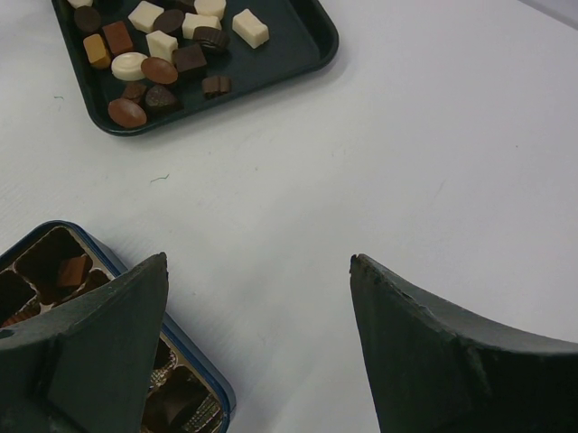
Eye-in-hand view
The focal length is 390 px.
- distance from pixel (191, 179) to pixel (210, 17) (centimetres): 16.9
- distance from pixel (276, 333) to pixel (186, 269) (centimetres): 8.7
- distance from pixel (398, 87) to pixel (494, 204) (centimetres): 14.0
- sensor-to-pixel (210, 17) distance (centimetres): 37.9
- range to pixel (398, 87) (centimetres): 38.4
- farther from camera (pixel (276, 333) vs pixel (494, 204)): pixel (494, 204)
